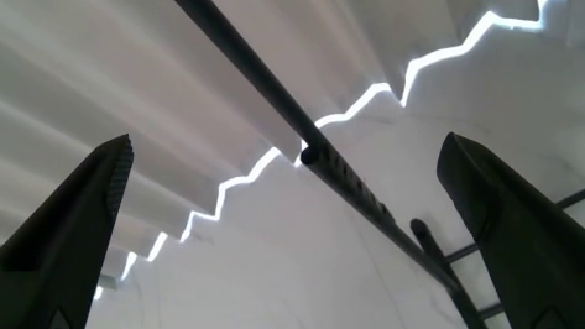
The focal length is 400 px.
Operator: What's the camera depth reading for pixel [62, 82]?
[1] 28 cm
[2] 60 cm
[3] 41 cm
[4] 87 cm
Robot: [4]
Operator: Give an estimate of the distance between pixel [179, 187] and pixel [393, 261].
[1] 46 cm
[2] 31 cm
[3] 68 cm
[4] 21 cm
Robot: [3]
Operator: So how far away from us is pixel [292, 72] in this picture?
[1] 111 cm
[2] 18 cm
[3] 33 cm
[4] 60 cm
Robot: [1]
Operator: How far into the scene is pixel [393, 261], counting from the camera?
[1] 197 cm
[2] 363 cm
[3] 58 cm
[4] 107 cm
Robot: [4]
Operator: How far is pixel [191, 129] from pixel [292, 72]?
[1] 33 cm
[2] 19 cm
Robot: [1]
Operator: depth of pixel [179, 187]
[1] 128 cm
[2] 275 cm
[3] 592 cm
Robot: [1]
